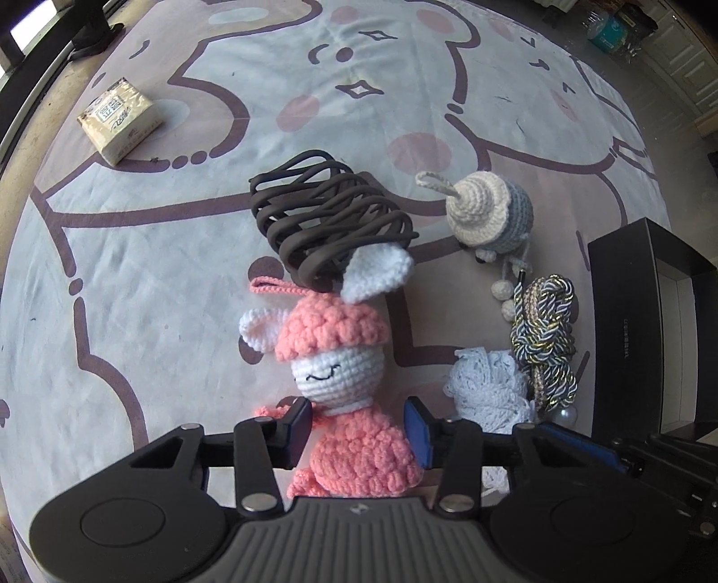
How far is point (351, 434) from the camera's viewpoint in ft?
0.474

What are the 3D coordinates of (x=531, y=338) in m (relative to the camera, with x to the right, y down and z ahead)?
(0.103, 0.007, 0.184)

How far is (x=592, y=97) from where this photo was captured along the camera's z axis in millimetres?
290

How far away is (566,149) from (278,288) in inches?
12.06

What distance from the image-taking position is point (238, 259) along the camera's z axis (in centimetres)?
18.8

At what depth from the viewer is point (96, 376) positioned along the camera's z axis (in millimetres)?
165

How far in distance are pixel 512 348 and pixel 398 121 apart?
0.186m

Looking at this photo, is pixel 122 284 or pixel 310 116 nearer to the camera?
pixel 122 284

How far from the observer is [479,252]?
193mm

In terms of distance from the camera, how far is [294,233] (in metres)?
0.141

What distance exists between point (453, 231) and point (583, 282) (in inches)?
5.30

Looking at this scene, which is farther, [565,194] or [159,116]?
[565,194]

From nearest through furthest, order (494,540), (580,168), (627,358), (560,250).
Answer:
(494,540) → (627,358) → (560,250) → (580,168)

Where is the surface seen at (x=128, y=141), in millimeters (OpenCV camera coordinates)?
(-172, -138, 175)

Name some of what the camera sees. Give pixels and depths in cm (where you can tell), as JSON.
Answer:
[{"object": "grey crochet toy", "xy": [494, 215], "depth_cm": 16.7}, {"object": "small tissue pack", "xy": [119, 119], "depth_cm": 16.2}, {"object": "twisted grey-gold cord", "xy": [545, 332]}, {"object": "pink crochet bunny doll", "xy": [346, 359], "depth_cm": 14.4}]

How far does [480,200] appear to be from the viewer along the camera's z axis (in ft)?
0.537

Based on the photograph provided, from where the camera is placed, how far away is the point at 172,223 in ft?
0.604

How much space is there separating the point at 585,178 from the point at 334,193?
0.267 meters
